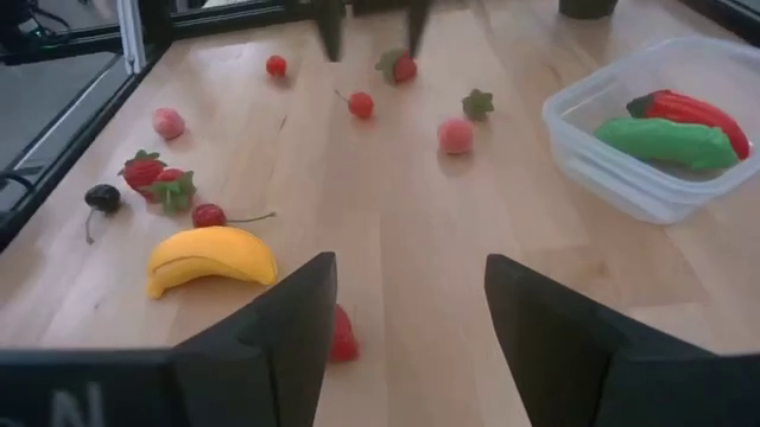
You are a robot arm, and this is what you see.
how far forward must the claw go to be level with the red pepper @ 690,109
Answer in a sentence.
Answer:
Ignoring sideways offset, the red pepper @ 690,109 is ahead of the fingertips along the gripper's pointing direction by 7.9 inches.
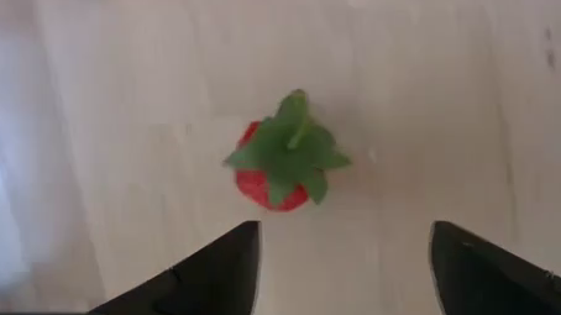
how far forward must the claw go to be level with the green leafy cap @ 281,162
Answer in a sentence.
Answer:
Ignoring sideways offset, the green leafy cap @ 281,162 is ahead of the fingertips along the gripper's pointing direction by 1.0 inches.
